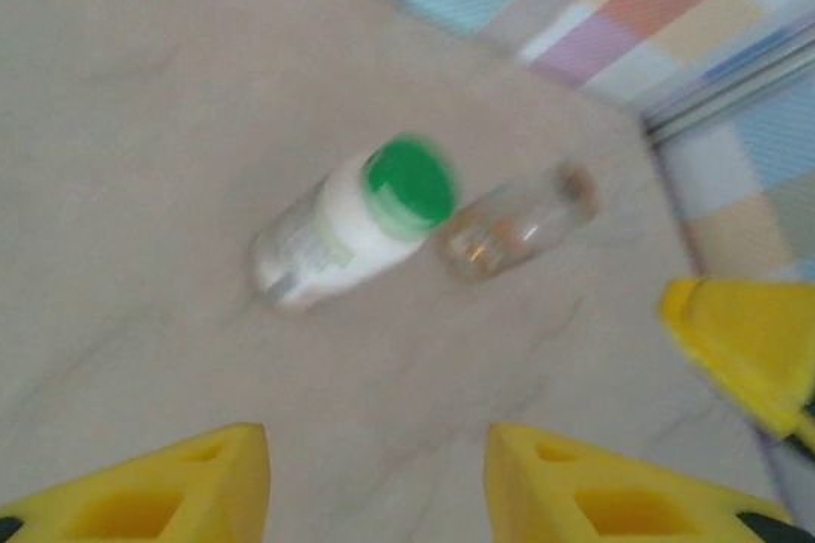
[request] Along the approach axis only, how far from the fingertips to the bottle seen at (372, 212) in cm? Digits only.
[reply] 14.7
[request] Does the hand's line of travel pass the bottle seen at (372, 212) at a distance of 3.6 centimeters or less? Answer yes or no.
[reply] Yes.
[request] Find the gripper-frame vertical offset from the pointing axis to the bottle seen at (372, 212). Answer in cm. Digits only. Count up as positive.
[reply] -2.5
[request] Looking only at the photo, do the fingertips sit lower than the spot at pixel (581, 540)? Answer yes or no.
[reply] No.
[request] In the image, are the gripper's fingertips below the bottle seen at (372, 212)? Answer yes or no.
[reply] Yes.
